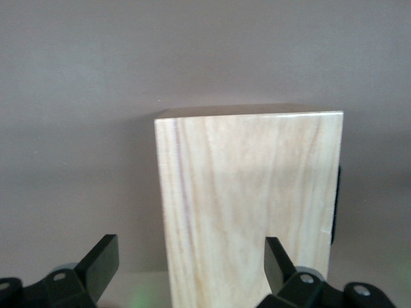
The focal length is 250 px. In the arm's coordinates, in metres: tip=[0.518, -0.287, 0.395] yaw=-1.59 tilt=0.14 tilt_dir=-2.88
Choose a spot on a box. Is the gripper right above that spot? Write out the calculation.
Box: at (247, 204)
Spot straight below the gripper: (194, 171)
Gap right in the image ≈ 0.076 m
Gap up in the image ≈ -0.056 m
Image right, in the arm's axes = (cos(yaw), sin(yaw)) = (cos(-1.59), sin(-1.59)) = (-0.019, -1.000)
Image up, in the arm's axes = (-sin(yaw), cos(yaw)) = (1.000, -0.019)
Move = gap right * image right + gap up * image up = 0.076 * (-0.019, -1.000) + (-0.056) * (1.000, -0.019) = (-0.057, -0.075) m
Target = tip + move = (0.518, -0.287) + (-0.057, -0.075) = (0.461, -0.362) m
Length of the move = sqrt((-0.057)^2 + (-0.075)^2) = 0.094 m
Lined up (within 0.02 m)? 0.094 >= 0.02, so no
